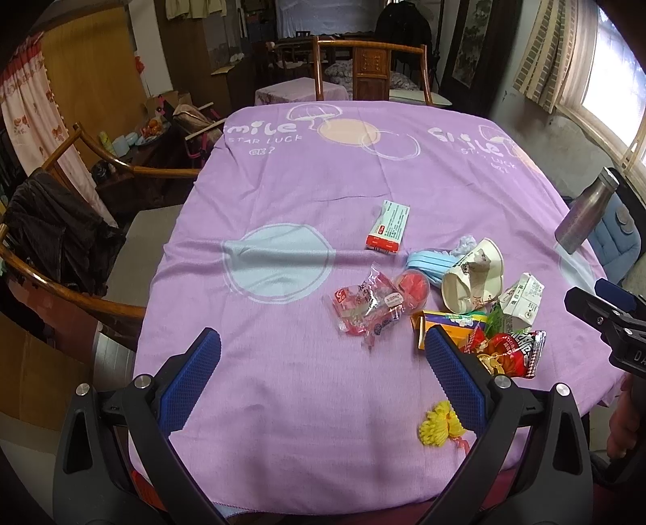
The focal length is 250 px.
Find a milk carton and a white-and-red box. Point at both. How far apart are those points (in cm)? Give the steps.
Milk carton: pixel (523, 301), depth ~ 18.5 cm
White-and-red box: pixel (390, 226), depth ~ 33.4 cm
Difference across the image ~ 13.7 cm
Depth difference = 33.4 - 18.5 = 14.9 cm
Straight-line distance = sqrt(difference across the image**2 + depth difference**2) = sqrt(13.7**2 + 14.9**2) = 20.2 cm
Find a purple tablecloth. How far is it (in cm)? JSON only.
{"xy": [283, 194], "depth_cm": 42.1}
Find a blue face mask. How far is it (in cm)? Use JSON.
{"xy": [428, 263], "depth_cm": 29.7}
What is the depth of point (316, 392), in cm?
23.9
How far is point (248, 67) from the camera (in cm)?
206.5
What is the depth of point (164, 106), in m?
1.117
